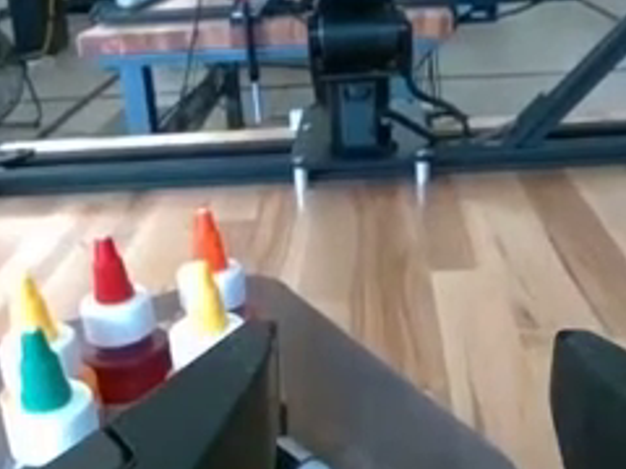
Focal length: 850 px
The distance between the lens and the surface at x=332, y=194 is 719 mm.
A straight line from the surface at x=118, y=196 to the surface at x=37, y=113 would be 3724 mm long.
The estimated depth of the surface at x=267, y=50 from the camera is 1681 mm.
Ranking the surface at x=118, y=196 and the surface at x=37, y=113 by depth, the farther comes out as the surface at x=37, y=113.
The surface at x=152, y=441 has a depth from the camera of 73 mm.
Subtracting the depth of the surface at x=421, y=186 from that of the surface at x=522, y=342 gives -257 mm.
